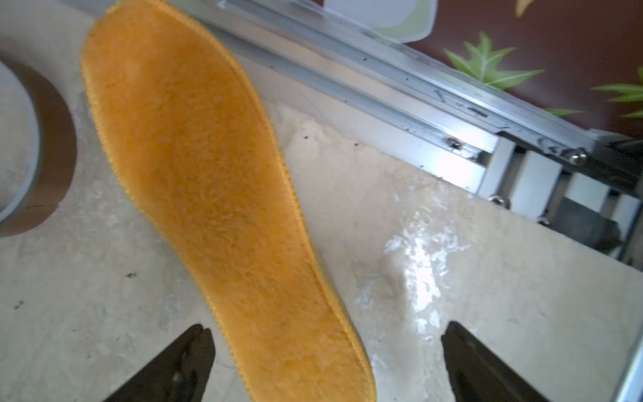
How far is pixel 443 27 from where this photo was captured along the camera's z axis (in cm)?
14.0

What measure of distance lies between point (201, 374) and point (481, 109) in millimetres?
225

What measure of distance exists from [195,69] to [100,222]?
90 millimetres

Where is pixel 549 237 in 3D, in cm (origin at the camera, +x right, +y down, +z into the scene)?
(11.6, 1.7, 12.2)

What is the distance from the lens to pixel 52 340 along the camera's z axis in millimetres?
128

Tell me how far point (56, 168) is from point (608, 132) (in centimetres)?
32.1

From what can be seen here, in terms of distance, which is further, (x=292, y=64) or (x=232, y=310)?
(x=292, y=64)

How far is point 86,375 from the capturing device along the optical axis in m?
0.128

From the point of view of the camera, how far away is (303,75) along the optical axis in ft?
0.470

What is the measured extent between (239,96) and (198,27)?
0.128ft

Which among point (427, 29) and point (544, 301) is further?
point (427, 29)

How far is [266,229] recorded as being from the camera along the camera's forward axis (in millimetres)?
117

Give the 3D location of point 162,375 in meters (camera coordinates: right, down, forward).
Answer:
(-0.048, 0.049, 0.073)

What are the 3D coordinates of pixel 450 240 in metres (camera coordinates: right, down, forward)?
(0.066, 0.019, 0.123)

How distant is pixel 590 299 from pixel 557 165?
68 millimetres

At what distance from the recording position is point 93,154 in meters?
0.127

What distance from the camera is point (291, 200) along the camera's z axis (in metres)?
0.118

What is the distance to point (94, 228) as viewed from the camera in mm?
127

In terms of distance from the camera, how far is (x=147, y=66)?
0.383ft
